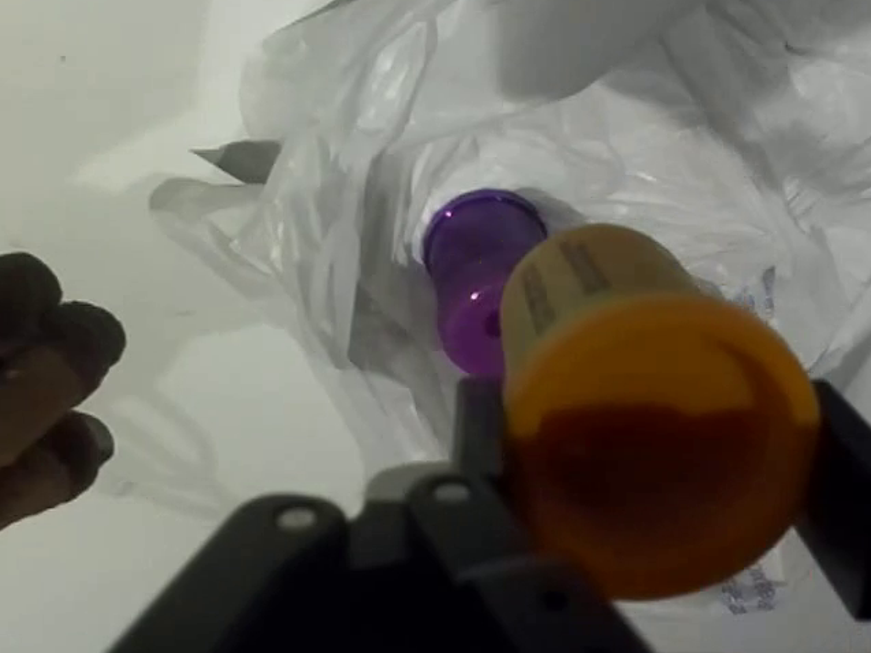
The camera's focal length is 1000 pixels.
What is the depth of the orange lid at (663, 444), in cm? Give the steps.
Actual size ≈ 4.7 cm
Edges: (598, 307), (726, 577)
Size in pixels = √((726 − 598)² + (577 − 307)²) = 299 px
Depth = focal length × actual size / size in pixels = 1000 × 4.7 / 299 = 15.7 cm
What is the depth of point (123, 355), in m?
0.384
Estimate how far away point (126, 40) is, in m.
0.313
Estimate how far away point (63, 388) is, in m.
0.349
